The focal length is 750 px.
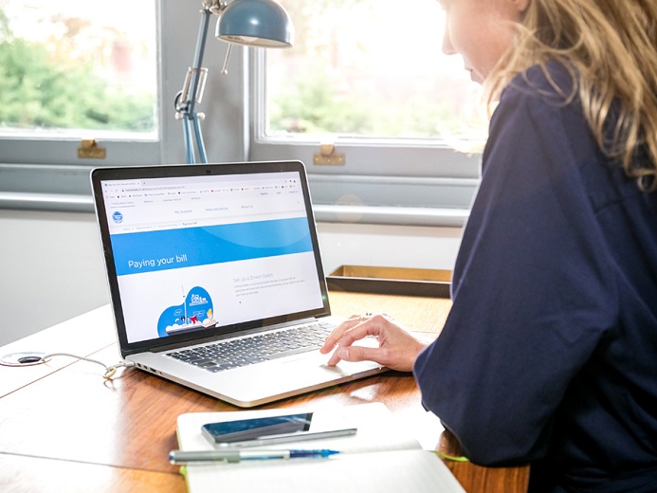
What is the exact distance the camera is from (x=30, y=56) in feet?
7.54

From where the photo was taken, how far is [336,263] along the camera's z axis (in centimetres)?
199

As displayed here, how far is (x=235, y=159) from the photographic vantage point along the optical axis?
2121 mm

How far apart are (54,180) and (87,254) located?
30 cm

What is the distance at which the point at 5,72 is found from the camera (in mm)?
2334

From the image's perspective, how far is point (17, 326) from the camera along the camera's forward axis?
227cm

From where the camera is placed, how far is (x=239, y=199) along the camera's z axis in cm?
116

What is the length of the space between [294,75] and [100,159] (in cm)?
65

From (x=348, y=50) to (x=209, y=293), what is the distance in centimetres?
116

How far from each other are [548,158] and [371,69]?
1450mm

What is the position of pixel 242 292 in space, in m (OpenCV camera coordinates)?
(-0.13, 0.07, 1.12)

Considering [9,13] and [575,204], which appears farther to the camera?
[9,13]

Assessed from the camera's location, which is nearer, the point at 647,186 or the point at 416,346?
the point at 647,186

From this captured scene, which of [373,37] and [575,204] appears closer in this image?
[575,204]

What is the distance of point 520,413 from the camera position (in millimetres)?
669

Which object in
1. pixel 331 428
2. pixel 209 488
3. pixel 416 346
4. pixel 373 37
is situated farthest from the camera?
pixel 373 37

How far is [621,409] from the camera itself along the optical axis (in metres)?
0.73

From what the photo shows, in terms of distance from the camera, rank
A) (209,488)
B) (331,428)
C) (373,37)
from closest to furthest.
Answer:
(209,488)
(331,428)
(373,37)

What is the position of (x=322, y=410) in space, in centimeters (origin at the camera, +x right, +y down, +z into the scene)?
(-1, 18, 81)

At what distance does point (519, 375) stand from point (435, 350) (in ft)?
0.30

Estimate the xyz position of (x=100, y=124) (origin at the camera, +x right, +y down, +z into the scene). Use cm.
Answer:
(-70, -37, 231)

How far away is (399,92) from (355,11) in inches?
9.6

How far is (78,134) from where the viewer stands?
2.33m
